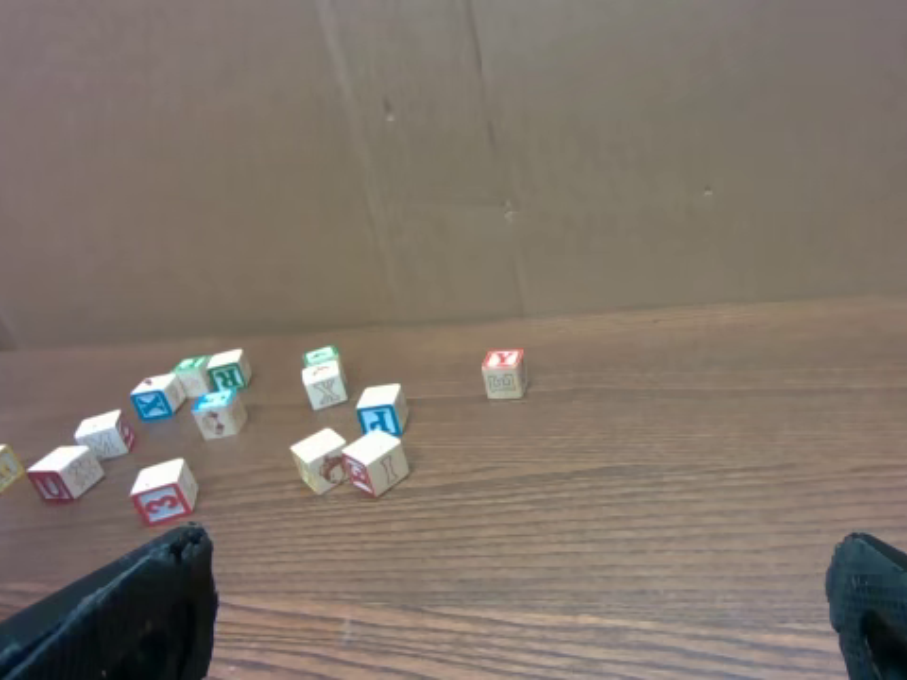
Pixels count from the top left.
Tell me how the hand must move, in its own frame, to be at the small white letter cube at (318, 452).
left 15.4 cm / down 17.8 cm / forward 28.1 cm
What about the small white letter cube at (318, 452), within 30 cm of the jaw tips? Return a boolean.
false
